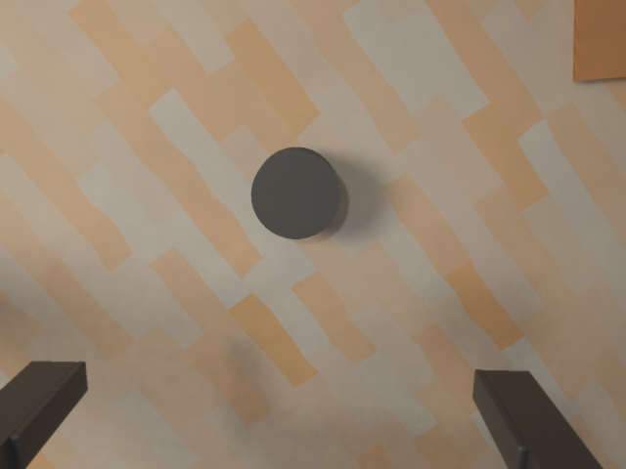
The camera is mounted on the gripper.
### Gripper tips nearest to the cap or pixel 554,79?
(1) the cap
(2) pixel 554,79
1

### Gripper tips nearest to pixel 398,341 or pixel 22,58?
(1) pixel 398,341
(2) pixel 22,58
1

